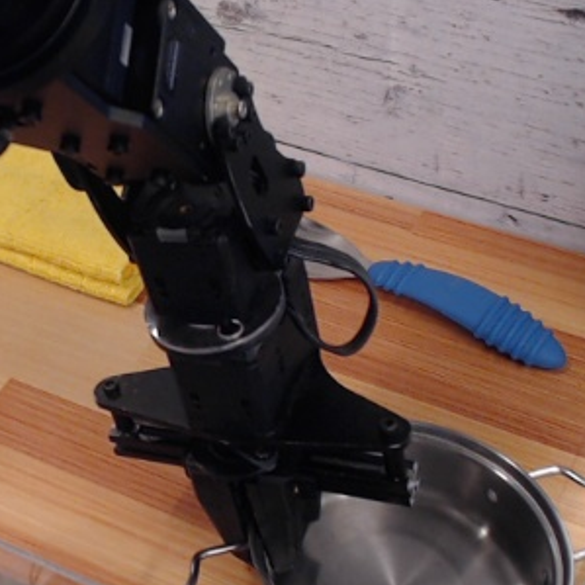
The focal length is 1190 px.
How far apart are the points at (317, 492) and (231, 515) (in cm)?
3.3
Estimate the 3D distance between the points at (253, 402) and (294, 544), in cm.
6.5
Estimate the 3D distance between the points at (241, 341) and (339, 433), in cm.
4.8
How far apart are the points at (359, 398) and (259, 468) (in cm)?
3.9
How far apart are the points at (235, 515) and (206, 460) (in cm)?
2.6
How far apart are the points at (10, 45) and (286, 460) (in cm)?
18.9
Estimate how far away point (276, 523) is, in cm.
37.7
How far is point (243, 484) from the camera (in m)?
0.394
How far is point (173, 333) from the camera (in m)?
0.329
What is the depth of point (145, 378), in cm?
38.4
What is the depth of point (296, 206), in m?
0.330
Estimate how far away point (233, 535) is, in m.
0.393
